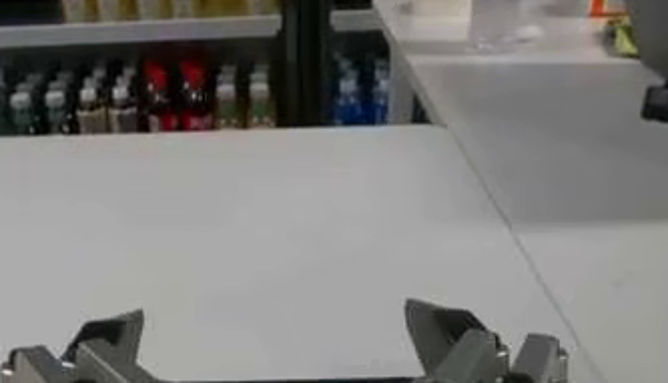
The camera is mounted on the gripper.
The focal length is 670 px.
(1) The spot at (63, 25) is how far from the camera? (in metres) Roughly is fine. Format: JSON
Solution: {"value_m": 1.22}
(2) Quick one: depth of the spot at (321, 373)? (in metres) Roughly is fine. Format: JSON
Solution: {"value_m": 0.35}
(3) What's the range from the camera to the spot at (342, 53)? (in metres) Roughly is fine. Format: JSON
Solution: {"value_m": 1.46}
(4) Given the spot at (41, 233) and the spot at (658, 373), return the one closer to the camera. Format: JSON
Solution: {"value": "spot at (658, 373)"}
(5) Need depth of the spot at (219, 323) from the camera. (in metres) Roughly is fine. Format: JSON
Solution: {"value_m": 0.38}
